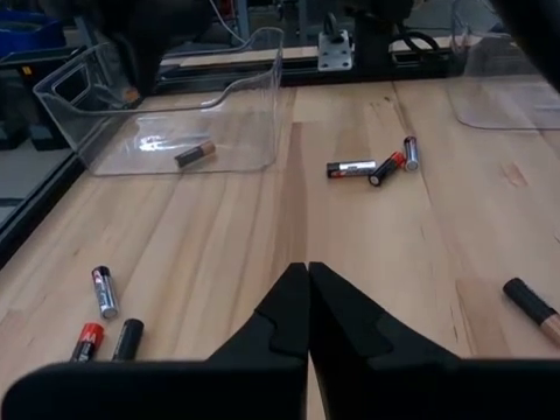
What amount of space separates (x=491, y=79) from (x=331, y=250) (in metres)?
0.357

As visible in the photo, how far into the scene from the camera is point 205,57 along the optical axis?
672mm

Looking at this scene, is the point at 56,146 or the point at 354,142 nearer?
the point at 354,142

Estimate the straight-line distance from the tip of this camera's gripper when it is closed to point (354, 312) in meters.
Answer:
0.037

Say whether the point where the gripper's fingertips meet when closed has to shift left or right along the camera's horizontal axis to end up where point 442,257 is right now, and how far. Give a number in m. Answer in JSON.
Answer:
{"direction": "right", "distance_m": 0.119}

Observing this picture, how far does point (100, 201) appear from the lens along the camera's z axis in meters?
0.397

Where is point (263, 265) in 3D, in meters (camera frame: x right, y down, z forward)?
(-0.014, 0.045, 0.307)

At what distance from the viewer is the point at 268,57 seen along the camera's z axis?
2.101 feet

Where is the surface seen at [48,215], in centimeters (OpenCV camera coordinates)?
(-24.2, 0.5, 38.5)

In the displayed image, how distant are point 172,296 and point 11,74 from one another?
2402mm

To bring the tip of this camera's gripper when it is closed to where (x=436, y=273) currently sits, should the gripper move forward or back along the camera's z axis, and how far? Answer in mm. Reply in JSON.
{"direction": "forward", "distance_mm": 176}

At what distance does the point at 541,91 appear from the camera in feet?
1.585

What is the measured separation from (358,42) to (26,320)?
0.524 meters

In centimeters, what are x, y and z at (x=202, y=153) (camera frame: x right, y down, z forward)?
(-8.3, -6.1, 40.4)

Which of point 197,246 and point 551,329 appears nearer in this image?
point 551,329

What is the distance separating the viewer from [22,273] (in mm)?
324

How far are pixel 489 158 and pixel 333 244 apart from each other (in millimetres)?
204

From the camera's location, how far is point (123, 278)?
31.0 cm

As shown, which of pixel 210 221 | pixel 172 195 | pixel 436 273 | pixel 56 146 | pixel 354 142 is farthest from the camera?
pixel 56 146

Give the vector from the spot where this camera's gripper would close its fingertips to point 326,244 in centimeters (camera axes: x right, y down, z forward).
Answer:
(3.1, 0.9, 21.0)

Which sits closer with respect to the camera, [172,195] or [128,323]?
[128,323]

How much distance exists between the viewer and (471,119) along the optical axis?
0.452 m

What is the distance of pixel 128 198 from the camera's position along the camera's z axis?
1.294 ft

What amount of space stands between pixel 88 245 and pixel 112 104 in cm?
25.8

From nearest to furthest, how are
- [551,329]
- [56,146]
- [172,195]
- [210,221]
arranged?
1. [551,329]
2. [210,221]
3. [172,195]
4. [56,146]

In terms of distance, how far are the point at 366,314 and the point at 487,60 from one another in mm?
508

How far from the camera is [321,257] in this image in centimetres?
30.8
